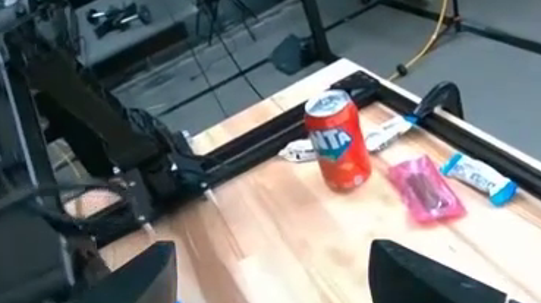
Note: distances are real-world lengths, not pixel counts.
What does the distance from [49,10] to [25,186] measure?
0.631 feet

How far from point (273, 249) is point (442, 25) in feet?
8.357

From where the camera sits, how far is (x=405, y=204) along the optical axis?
58.6 cm

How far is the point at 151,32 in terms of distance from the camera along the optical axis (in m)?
1.050

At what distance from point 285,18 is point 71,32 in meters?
3.323

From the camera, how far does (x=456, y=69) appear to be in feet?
7.942

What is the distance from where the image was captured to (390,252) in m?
0.097

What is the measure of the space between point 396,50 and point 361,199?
2333mm

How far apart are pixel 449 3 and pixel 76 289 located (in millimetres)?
3000

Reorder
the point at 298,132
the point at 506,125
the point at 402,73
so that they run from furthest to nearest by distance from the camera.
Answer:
the point at 402,73, the point at 506,125, the point at 298,132

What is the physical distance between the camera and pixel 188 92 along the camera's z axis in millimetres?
3136

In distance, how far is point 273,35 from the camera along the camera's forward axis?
343.2 centimetres

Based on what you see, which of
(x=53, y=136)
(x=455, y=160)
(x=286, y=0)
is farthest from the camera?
(x=286, y=0)

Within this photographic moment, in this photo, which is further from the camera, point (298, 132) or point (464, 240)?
point (298, 132)

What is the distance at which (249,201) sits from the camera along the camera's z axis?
2.257 feet

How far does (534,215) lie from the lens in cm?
51.1

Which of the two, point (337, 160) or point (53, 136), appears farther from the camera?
point (53, 136)

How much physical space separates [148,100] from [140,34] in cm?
228.1

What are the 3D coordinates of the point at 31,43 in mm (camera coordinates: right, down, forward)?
(-208, -94, 402)

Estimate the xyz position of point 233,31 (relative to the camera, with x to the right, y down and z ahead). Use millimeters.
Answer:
(-295, -945, 3796)

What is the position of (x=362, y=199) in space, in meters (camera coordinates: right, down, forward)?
(0.117, 0.062, 0.615)

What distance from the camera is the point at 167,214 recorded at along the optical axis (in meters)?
0.730

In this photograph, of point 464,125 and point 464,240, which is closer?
point 464,240
